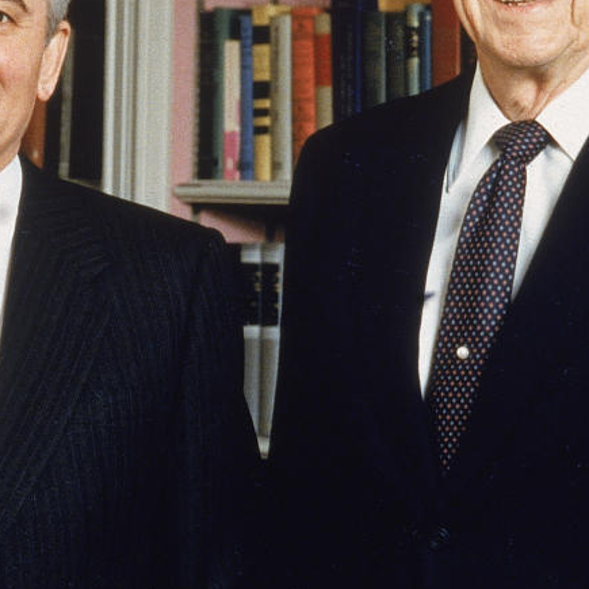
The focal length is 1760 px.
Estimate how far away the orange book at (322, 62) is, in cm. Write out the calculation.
Edge pixels: (321, 9), (324, 127)
Actual size ≈ 19.3 cm
Size in pixels = √((324 - 321)² + (127 - 9)²) = 118 px
Distance = focal length × actual size / size in pixels = 1760 × 19.3 / 118 = 287.9 cm
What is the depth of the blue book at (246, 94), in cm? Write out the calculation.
Edge pixels: (246, 10), (246, 180)
Actual size ≈ 28.1 cm
Size in pixels = 180 - 10 = 170 px
Distance = focal length × actual size / size in pixels = 1760 × 28.1 / 170 = 290.9 cm
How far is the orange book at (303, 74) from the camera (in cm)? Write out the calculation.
Edge pixels: (295, 7), (295, 161)
Actual size ≈ 25.0 cm
Size in pixels = 161 - 7 = 154 px
Distance = focal length × actual size / size in pixels = 1760 × 25.0 / 154 = 285.7 cm
